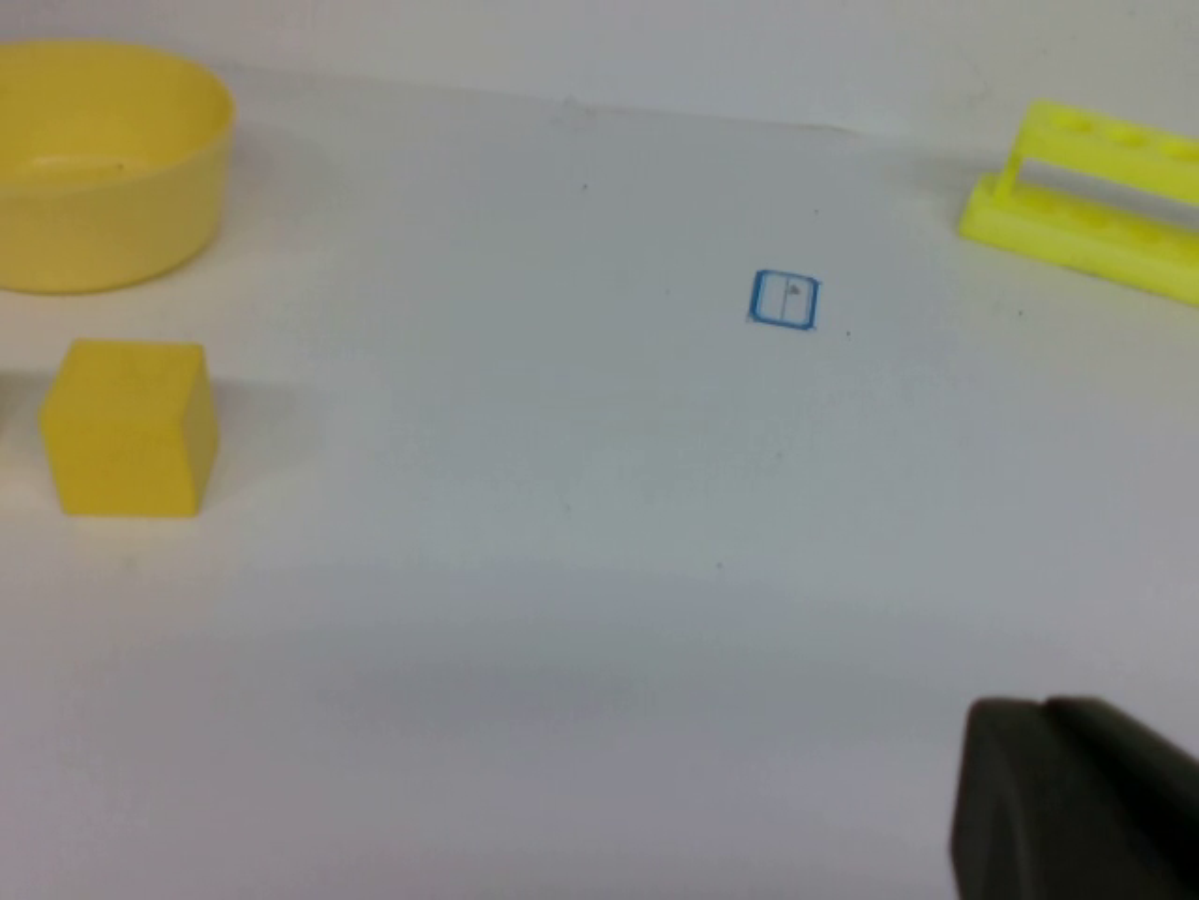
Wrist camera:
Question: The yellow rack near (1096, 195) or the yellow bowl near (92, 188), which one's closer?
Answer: The yellow bowl

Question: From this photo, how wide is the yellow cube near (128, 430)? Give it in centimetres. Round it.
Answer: Around 5 cm

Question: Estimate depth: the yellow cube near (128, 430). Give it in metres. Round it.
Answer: Around 0.31 m

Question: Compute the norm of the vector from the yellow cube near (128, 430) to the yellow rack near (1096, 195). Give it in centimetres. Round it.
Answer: Around 43 cm

